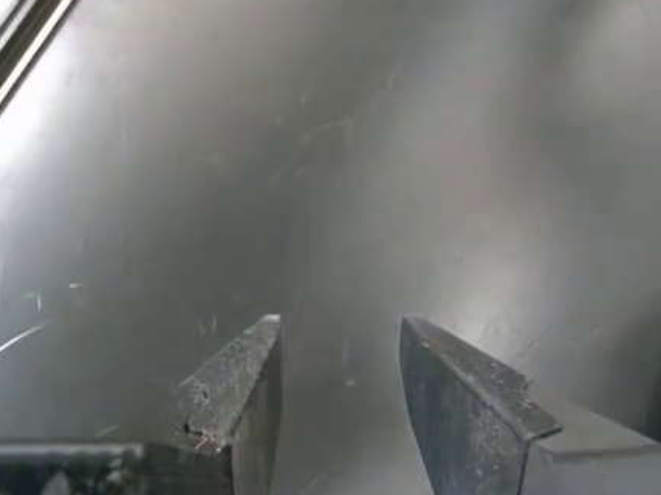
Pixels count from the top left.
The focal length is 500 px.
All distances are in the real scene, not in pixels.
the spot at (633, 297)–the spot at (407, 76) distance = 0.21 m
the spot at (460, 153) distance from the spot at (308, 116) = 0.11 m
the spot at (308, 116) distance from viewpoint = 0.36 m
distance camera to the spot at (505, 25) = 0.36 m
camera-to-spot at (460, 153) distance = 0.34 m
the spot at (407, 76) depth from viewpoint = 0.36 m
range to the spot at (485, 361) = 0.08 m
